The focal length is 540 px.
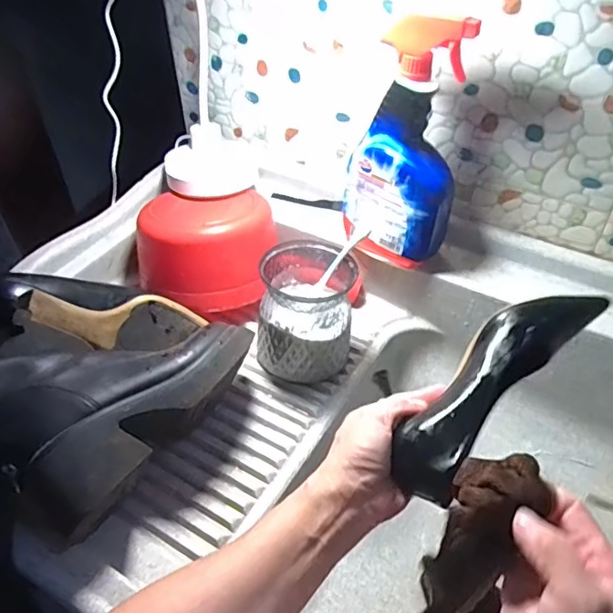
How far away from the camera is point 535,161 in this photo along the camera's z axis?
1.908ft

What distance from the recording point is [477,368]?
0.438m

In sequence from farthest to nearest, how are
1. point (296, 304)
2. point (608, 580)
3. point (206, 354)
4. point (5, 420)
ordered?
point (296, 304), point (206, 354), point (5, 420), point (608, 580)

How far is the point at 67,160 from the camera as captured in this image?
4.188 ft

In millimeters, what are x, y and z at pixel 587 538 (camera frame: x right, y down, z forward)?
(164, 136, 317)

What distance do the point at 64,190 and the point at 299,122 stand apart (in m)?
0.840

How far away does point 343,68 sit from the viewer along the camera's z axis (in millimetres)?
625

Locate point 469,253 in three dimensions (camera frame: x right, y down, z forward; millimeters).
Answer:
(198, -65, 662)

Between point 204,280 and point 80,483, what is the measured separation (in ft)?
0.897

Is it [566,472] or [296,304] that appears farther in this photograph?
[566,472]

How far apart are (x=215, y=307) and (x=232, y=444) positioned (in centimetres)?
16.4

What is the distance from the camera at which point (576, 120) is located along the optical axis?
0.535 m

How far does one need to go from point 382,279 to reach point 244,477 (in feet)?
1.024

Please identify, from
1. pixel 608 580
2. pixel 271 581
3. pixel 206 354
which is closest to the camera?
pixel 608 580

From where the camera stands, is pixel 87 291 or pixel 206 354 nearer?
pixel 206 354

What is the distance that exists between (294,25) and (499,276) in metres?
0.370

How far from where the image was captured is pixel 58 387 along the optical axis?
434 mm

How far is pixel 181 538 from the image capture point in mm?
455

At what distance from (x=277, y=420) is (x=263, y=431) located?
2.1 cm

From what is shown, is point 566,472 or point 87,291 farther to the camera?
point 566,472

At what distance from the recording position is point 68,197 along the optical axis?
1.345m

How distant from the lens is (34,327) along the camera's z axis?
0.498 meters

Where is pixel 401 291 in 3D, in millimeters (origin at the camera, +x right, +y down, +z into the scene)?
(120, -19, 684)
